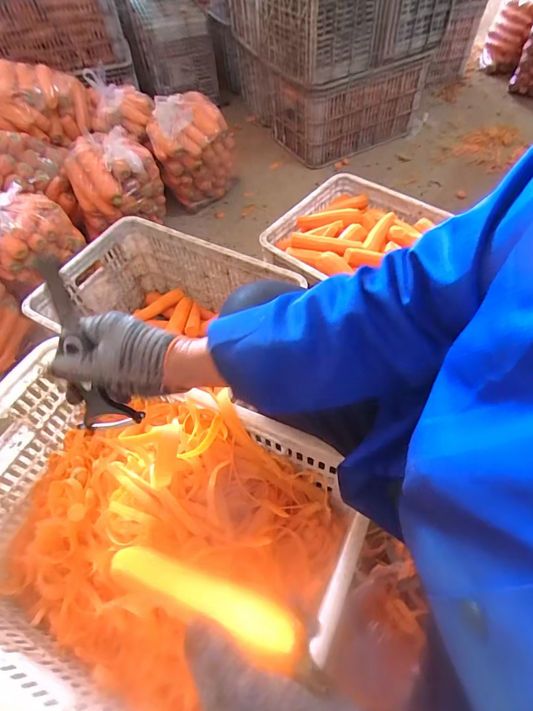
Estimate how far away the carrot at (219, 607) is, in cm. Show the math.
Edge pixels: (116, 552), (299, 649)
True size ≈ 16.1 cm
Size in the image = √((299 - 116)² + (649 - 552)²) = 207 px
Focal length ≈ 390 px
Distance = focal length · true size / size in the image = 390 · 16.1 / 207 = 30.3 cm
